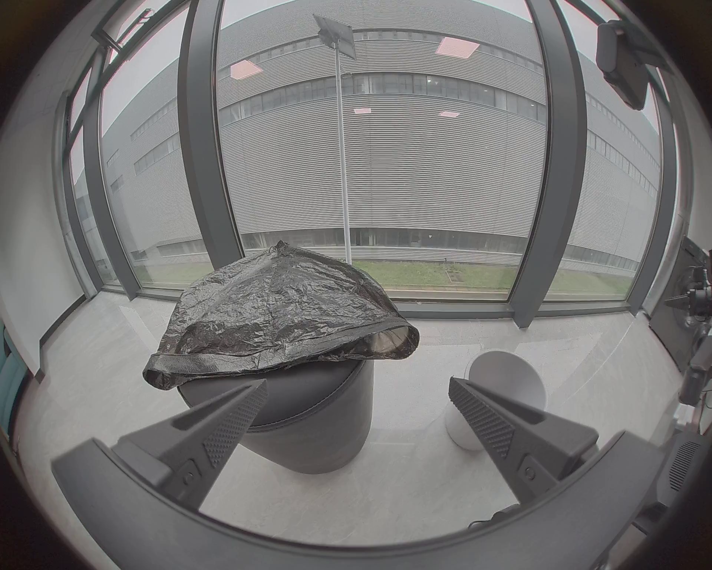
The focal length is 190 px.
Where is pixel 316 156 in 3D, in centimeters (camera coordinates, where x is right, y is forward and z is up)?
(-14.8, 62.3, 48.0)

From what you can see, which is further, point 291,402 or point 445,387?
point 445,387

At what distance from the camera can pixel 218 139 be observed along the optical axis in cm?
58.1

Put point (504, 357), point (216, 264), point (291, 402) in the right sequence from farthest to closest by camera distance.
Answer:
point (216, 264)
point (504, 357)
point (291, 402)

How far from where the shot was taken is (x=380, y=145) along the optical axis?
0.586 meters

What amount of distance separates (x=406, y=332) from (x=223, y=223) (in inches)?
34.72

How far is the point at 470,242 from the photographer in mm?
740

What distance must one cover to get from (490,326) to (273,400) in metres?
0.968

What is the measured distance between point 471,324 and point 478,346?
0.139m

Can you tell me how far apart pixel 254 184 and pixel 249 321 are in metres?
0.730

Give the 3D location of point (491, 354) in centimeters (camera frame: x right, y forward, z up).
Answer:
(35.4, 42.5, -18.0)

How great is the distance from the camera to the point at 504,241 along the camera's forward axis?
0.713 m

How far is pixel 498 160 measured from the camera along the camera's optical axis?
54.6 cm

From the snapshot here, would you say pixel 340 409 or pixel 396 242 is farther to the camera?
pixel 396 242

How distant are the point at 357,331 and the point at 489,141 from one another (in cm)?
82.4

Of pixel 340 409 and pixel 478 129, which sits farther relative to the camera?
pixel 478 129

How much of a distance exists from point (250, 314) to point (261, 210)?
69.8 cm

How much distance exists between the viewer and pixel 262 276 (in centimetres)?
29.8

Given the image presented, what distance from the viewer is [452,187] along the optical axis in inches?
24.87

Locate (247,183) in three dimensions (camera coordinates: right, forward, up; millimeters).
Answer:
(-463, 690, 433)

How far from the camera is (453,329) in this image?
809 millimetres

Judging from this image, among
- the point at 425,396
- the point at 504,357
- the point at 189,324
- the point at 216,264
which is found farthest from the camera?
the point at 216,264

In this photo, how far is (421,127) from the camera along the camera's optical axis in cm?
53.5
